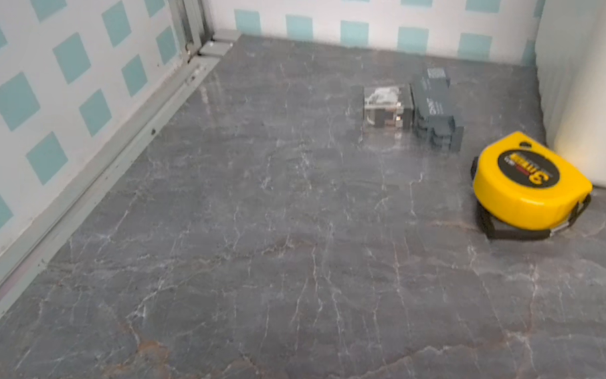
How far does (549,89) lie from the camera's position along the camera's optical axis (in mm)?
296

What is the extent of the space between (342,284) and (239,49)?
263mm

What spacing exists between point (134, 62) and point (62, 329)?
0.279 metres

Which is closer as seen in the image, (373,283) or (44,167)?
(373,283)

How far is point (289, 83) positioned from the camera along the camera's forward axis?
37.7 centimetres

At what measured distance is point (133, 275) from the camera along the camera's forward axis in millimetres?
256

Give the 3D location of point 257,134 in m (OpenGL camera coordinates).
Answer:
(-0.033, 0.038, -0.332)

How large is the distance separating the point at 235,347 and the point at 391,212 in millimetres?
116

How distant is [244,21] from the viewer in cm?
49.2

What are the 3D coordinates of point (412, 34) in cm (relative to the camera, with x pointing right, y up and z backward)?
(10.8, 14.2, -43.1)

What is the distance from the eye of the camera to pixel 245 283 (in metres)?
0.246

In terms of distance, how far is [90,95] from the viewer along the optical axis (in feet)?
1.322

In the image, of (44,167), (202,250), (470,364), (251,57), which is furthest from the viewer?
(251,57)

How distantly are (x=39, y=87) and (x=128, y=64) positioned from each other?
100mm

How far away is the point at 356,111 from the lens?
34.4 cm

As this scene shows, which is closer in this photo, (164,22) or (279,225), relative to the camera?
(279,225)

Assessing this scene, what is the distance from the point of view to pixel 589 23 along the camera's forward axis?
225 mm

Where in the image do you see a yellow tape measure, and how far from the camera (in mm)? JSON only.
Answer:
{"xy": [531, 187], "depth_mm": 240}
